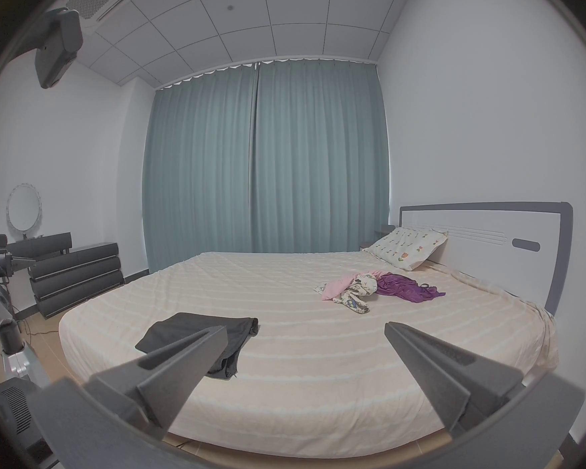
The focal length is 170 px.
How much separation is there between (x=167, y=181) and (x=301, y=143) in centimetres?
181.9

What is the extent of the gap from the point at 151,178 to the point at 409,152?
316.9cm

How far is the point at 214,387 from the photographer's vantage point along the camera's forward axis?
28.0 cm

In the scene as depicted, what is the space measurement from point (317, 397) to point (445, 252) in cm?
120.2

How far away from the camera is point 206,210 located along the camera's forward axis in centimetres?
202.5

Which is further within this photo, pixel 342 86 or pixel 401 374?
pixel 342 86

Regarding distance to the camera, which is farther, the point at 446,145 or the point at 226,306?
the point at 446,145

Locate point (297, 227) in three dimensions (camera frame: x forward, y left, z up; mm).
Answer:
(1971, -49, 84)

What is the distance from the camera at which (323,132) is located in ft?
6.001

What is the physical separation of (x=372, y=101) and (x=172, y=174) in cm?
271.9

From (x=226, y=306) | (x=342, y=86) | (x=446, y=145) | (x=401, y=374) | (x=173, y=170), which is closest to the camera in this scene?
(x=401, y=374)

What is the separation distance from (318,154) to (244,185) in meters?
0.916

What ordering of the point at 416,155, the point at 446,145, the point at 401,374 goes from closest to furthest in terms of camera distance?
the point at 401,374
the point at 446,145
the point at 416,155

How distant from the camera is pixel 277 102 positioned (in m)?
1.826

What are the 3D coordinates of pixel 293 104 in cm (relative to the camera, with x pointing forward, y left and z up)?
(181.8, 0.6, 158.0)

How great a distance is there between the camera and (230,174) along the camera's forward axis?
1951 mm

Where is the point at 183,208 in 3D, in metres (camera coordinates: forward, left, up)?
(2.034, 1.419, 0.350)

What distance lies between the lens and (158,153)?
195.9 centimetres

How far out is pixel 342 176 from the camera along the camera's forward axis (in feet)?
6.153

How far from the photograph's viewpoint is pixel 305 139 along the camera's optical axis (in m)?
1.854

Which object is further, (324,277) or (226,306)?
(324,277)

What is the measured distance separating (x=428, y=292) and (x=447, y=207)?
2.289 ft

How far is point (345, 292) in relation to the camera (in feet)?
2.226
